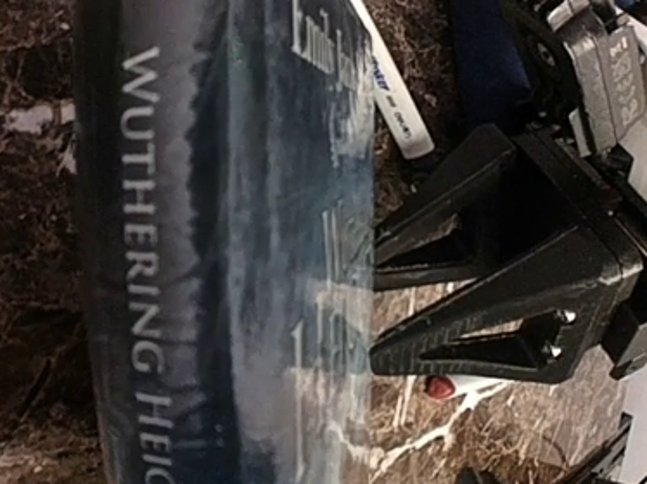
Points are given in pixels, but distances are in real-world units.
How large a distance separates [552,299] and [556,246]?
0.017 m

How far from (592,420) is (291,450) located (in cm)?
53.7

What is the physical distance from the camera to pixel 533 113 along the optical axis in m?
0.219

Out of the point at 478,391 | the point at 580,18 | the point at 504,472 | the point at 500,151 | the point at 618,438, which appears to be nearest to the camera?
the point at 580,18

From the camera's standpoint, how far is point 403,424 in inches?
10.38

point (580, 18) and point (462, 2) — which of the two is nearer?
point (580, 18)

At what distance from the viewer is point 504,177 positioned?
20.9 centimetres

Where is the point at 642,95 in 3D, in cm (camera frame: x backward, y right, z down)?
(-14.7, 9.0, -3.9)

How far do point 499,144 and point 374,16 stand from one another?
68mm

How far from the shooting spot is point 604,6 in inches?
5.01

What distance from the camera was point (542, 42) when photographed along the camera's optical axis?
14.3cm

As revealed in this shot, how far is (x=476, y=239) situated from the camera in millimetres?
228

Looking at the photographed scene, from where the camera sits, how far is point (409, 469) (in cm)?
27.4

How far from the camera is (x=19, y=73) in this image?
0.124 metres

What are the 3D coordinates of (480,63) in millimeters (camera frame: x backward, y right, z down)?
(-242, 68, -76)

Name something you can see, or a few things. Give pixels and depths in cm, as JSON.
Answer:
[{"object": "pen", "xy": [393, 90], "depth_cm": 21.3}]

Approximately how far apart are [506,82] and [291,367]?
198 mm

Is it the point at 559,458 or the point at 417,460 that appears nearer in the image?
the point at 417,460
